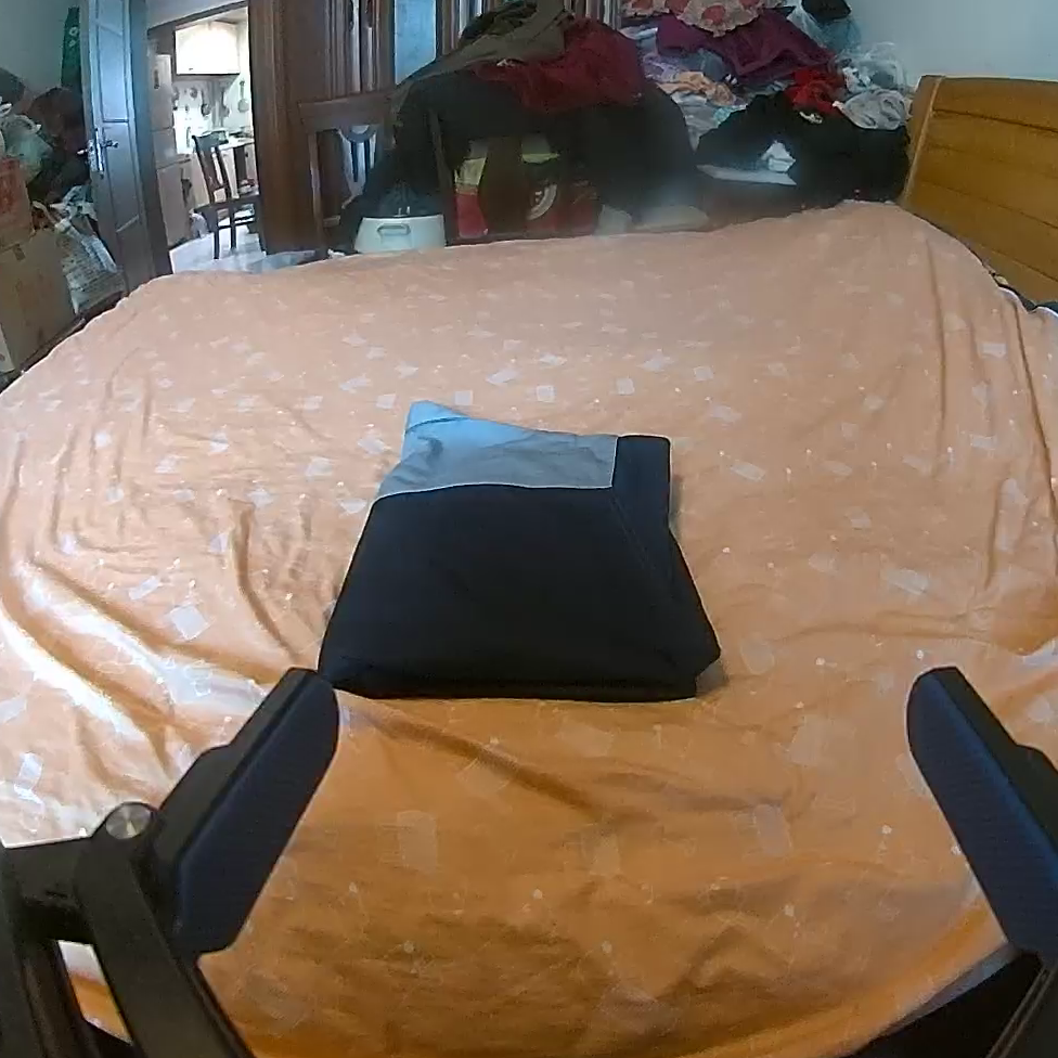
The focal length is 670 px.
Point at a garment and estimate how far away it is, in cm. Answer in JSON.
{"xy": [515, 562], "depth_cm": 48.2}
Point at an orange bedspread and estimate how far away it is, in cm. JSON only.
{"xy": [515, 904], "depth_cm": 29.0}
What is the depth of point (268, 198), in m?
1.894
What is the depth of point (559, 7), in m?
1.532
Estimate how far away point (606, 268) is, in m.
1.215
